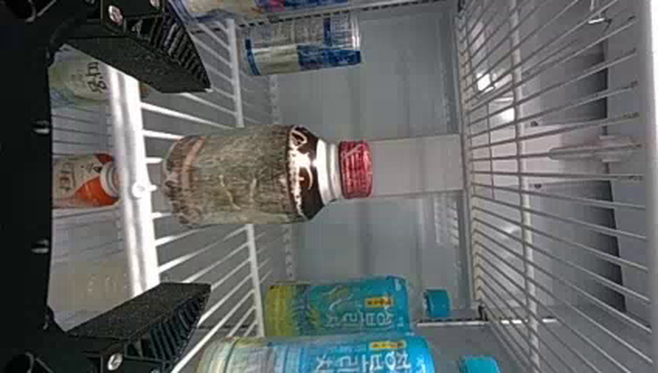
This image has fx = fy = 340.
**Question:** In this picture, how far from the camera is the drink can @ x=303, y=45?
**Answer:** Roughly 14.0 in.

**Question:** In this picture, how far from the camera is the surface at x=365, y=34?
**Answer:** Roughly 20.2 in.

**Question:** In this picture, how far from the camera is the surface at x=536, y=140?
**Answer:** Roughly 18.5 in.

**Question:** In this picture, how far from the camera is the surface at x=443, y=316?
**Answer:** Roughly 14.5 in.

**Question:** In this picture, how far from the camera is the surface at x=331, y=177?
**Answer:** Roughly 8.3 in.

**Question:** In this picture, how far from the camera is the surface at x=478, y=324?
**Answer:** Roughly 18.8 in.

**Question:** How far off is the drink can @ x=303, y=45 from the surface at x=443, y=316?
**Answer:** Around 12.9 in.

